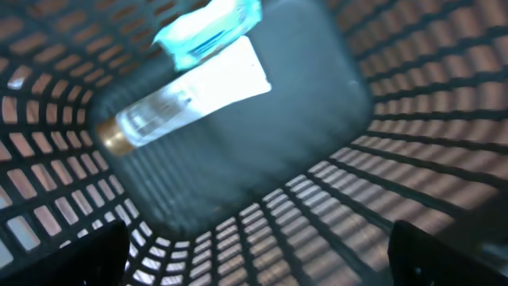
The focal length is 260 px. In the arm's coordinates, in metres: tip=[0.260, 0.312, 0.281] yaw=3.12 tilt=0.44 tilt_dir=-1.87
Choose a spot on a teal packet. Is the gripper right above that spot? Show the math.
Teal packet: pixel (209, 28)
Where the gripper would land: (228, 161)
Offset right in the picture ≈ -0.026 m
Offset up in the picture ≈ 0.155 m
Picture right, in the arm's axes = (cos(yaw), sin(yaw)) = (cos(3.12), sin(3.12)) = (-1.000, 0.022)
Picture up, in the arm's axes = (-sin(yaw), cos(yaw)) = (-0.022, -1.000)
Move = offset right · picture right + offset up · picture up = -0.026 · (-1.000, 0.022) + 0.155 · (-0.022, -1.000) = (0.023, -0.156) m
Goal = tip + move = (0.260, 0.312) + (0.023, -0.156) = (0.283, 0.156) m
Length of the move = √(0.023² + (-0.156)²) = 0.158 m
Lined up (within 0.02 m)? 0.158 ≥ 0.02, so no
